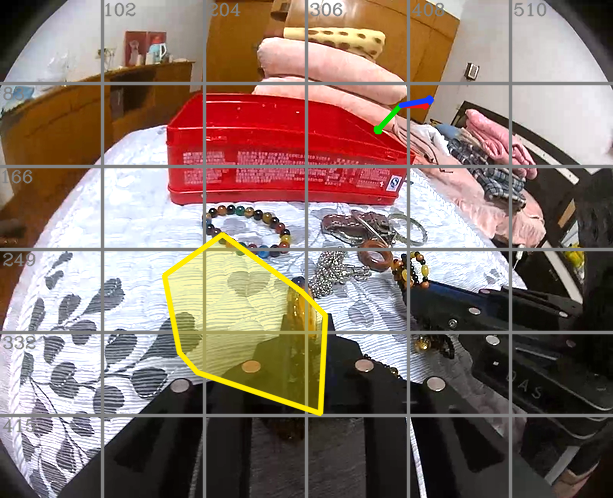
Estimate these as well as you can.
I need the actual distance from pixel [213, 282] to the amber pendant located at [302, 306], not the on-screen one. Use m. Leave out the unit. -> 0.060
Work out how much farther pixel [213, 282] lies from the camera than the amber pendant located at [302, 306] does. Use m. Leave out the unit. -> 0.021
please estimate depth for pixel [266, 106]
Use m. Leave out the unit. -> 0.323
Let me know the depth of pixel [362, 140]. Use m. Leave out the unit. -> 0.313
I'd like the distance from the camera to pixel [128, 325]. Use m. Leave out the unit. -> 0.100
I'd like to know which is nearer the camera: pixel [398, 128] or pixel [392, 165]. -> pixel [392, 165]
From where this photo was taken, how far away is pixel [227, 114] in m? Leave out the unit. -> 0.311
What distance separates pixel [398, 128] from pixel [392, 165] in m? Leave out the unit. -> 0.892
